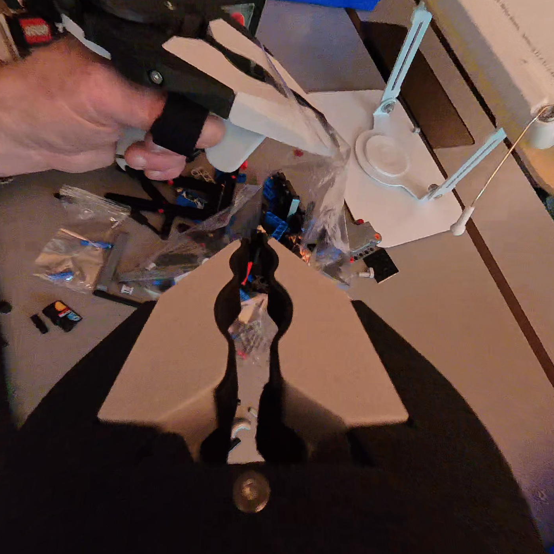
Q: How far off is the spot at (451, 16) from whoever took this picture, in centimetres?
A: 26.1 cm
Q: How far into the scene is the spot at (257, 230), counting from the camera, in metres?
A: 0.151 m
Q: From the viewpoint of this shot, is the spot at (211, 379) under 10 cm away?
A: Yes
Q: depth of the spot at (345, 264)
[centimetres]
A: 27.5 cm
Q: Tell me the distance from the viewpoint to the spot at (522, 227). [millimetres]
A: 473 mm
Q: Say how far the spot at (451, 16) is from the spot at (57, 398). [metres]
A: 0.356 m
